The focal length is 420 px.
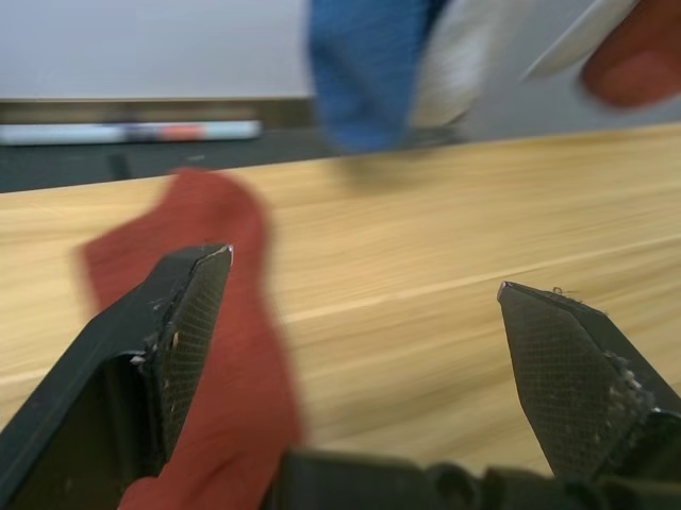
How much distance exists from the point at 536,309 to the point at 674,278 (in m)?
0.21

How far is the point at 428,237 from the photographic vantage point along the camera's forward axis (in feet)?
0.81

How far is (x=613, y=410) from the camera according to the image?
0.217ft

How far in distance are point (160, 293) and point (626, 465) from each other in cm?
8.0

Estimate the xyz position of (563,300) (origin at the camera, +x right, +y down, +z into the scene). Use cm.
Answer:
(4.6, 0.8, 8.5)

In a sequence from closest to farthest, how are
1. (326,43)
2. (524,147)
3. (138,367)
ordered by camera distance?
(138,367) < (326,43) < (524,147)

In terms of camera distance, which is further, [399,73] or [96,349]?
[399,73]

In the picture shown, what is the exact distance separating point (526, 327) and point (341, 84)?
6.43 inches

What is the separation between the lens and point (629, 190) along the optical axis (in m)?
0.28

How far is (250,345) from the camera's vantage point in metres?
0.19

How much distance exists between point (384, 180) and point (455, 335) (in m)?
0.11

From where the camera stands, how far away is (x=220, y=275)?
9.8 cm

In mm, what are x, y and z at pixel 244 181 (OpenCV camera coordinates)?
(-59, -49, 264)

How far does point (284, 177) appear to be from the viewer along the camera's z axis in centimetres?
26.8

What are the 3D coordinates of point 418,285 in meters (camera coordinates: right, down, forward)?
(0.044, 0.014, 0.229)

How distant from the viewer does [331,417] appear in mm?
191

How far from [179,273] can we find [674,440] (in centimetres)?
8.3

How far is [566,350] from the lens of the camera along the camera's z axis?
0.08 metres

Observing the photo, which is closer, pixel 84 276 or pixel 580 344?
pixel 580 344

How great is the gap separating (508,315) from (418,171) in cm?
18.8

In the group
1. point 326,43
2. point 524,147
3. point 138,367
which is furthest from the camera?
point 524,147

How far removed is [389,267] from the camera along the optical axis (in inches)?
9.25

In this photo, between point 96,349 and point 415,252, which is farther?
point 415,252
